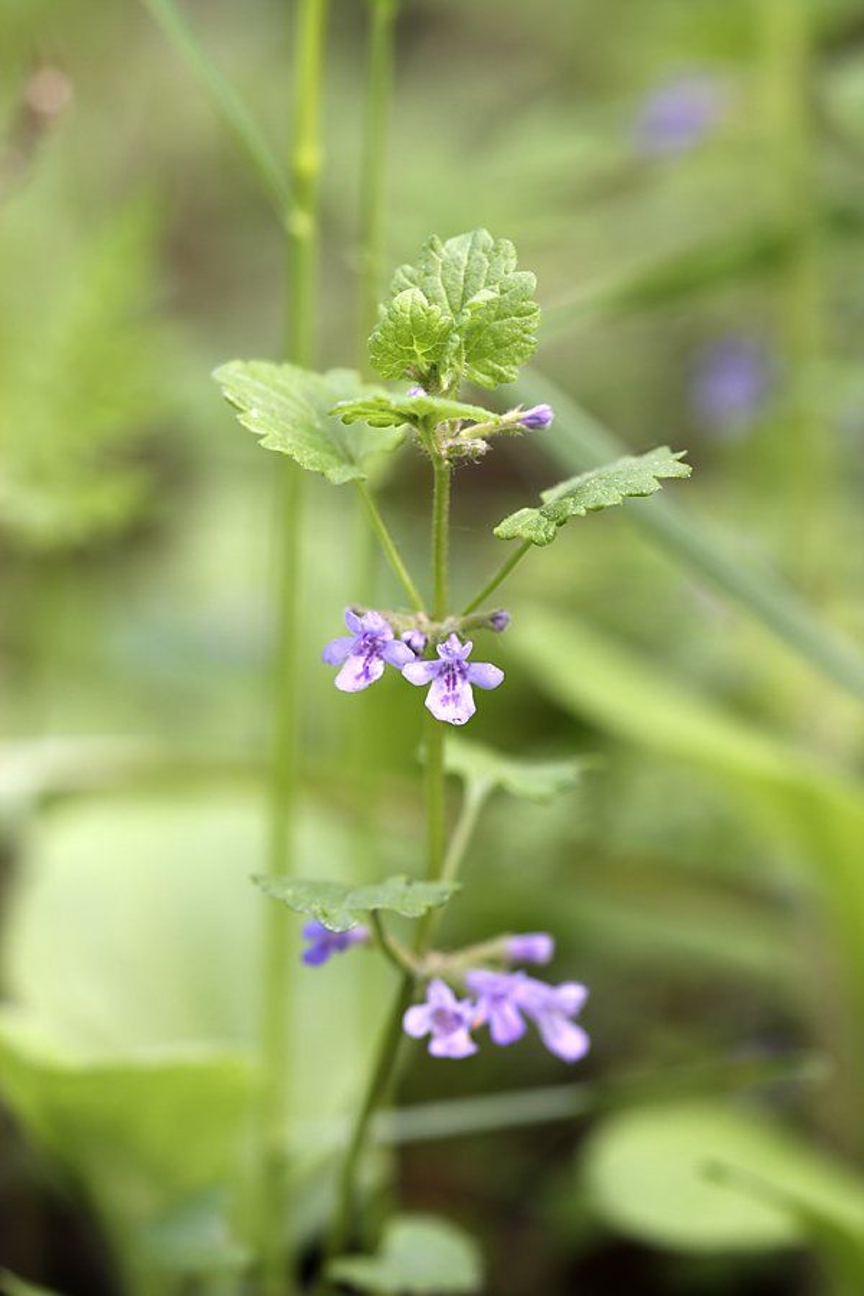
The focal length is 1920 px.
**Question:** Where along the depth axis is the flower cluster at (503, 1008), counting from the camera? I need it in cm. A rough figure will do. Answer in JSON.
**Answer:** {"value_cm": 24}

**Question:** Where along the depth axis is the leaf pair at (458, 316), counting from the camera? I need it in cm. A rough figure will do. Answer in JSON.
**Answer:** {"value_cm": 22}

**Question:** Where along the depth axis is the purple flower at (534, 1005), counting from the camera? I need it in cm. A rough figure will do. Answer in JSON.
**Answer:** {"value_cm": 25}

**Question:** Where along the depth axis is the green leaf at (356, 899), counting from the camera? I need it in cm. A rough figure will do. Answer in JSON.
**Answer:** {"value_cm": 23}

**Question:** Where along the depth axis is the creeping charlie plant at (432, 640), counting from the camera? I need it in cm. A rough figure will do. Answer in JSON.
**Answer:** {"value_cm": 23}

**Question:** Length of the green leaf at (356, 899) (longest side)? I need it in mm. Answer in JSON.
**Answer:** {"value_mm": 23}

